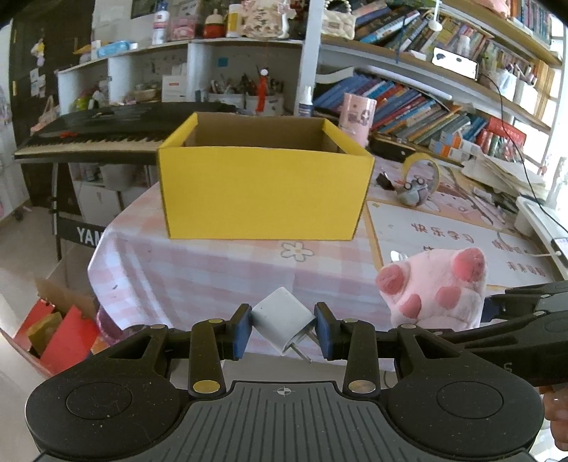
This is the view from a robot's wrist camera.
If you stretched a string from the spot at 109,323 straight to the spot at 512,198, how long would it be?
Roughly 1.24 meters
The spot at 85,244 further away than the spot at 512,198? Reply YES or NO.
YES
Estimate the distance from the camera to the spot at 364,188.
Roughly 0.29 meters
